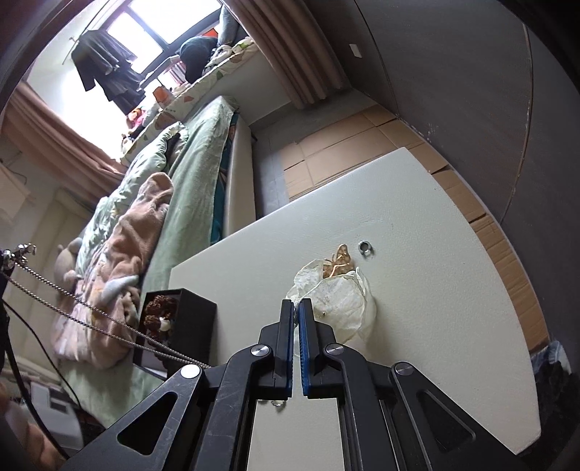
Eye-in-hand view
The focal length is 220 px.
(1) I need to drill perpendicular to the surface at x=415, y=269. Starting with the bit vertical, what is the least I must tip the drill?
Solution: 0°.
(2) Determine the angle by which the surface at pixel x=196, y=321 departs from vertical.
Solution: 4°.
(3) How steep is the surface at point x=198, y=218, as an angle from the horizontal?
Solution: 88°.
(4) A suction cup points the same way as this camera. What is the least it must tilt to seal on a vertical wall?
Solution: 45°.
